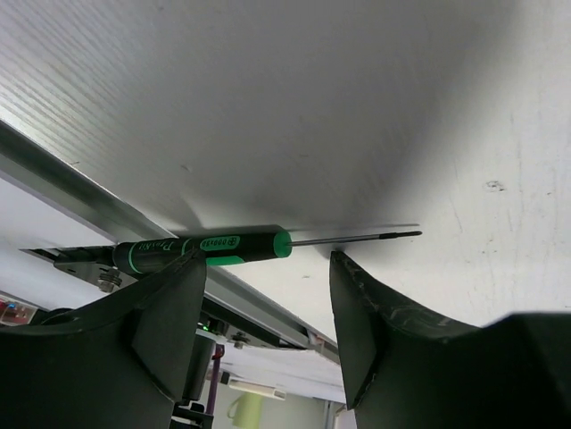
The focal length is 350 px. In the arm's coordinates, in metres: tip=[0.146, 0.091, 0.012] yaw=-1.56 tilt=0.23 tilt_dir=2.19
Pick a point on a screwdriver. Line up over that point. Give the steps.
Screwdriver: pixel (141, 256)
Where the gripper would land: (266, 257)
Gap right in the picture ~ -0.063 m
Gap up in the picture ~ -0.021 m
Picture right, in the arm's axes = (cos(yaw), sin(yaw)) = (cos(-1.56), sin(-1.56)) = (0.011, -1.000)
Picture up, in the arm's axes = (-sin(yaw), cos(yaw)) = (1.000, 0.011)
Move = gap right * picture right + gap up * picture up = -0.063 * (0.011, -1.000) + (-0.021) * (1.000, 0.011) = (-0.022, 0.063) m
Target = tip + move = (0.146, 0.091) + (-0.022, 0.063) = (0.124, 0.154) m
Length of the move = sqrt((-0.022)**2 + 0.063**2) = 0.067 m
Lined up before moving (within 0.02 m)? 0.067 >= 0.02, so no
